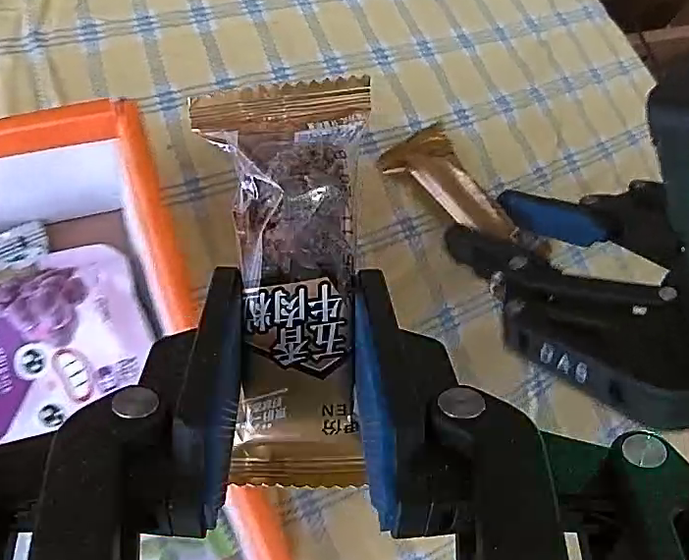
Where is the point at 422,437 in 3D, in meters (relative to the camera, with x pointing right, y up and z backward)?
(0.012, -0.024, -0.088)

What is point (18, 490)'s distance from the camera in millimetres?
73

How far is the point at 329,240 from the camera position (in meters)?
0.127

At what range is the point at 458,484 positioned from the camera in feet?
0.273

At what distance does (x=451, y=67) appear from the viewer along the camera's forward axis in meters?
0.320

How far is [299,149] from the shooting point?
128 mm

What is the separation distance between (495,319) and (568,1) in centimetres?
23.9

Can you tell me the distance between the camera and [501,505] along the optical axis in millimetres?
72

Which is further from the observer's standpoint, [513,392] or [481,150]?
[481,150]

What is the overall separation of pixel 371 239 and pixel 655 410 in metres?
0.148

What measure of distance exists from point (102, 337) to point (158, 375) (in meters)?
0.102

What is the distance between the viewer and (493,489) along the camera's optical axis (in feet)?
0.245

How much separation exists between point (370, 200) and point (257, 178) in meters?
0.157

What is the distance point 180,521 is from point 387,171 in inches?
8.99

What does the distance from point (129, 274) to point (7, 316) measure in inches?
1.78

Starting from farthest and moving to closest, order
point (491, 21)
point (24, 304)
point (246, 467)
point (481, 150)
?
point (491, 21) > point (481, 150) > point (24, 304) > point (246, 467)

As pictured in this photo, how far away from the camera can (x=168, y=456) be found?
0.083 meters

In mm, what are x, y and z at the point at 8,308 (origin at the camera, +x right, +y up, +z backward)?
(-110, -14, -181)

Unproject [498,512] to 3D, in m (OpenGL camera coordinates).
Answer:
(0.019, -0.030, -0.071)

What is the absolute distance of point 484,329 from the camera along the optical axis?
0.276 metres

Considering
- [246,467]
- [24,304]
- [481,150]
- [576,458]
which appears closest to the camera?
[576,458]

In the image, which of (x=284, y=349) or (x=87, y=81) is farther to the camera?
(x=87, y=81)

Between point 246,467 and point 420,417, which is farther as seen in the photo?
point 246,467
